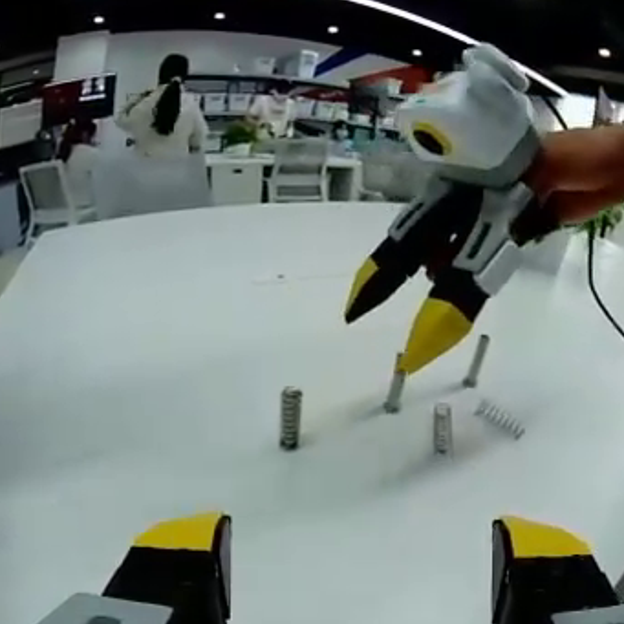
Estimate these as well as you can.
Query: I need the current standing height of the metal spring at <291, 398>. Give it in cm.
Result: 5.7 cm.
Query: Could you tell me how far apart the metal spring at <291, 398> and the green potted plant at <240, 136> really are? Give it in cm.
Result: 359.6 cm.
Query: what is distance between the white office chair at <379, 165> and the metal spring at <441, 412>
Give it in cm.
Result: 253.9 cm.
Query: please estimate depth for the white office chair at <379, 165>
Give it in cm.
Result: 252.3 cm.
